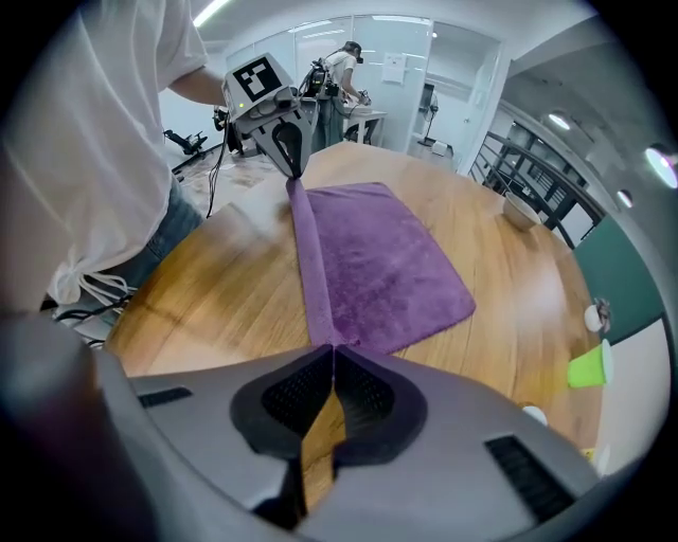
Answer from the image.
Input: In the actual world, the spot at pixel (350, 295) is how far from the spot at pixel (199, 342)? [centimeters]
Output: 18.0
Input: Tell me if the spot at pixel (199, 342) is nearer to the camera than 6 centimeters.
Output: no
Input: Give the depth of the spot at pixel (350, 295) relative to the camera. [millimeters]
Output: 171
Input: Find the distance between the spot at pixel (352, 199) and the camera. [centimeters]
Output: 27.3
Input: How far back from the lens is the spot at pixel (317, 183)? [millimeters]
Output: 307
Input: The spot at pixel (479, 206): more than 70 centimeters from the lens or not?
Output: no
